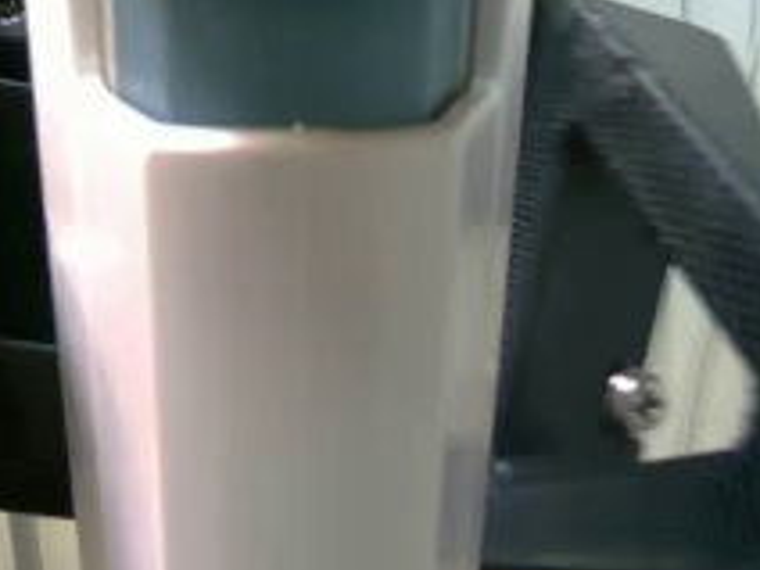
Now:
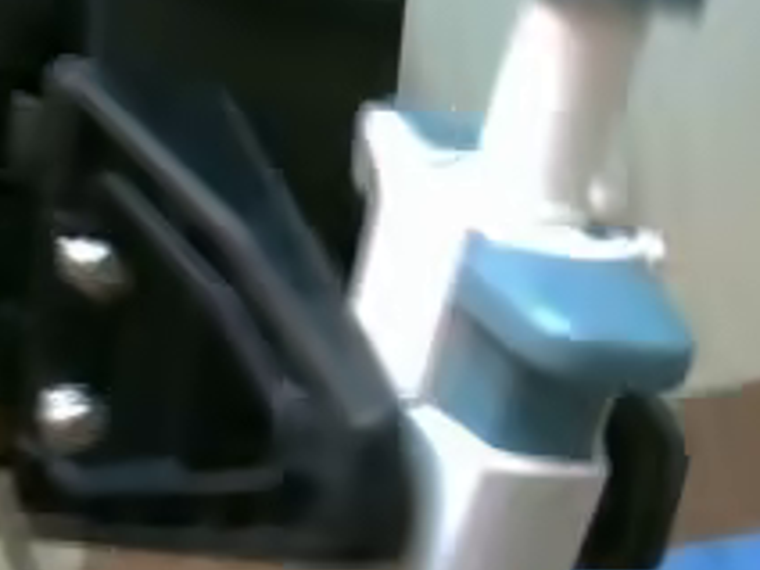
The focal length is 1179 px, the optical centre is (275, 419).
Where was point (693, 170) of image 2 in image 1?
out of view
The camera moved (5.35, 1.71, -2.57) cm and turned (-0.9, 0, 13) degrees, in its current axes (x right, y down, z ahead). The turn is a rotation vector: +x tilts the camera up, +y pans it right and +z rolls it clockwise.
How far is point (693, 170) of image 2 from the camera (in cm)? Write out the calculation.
In image 1: out of view, so can't triangulate
Depth ≈ 146.3 cm
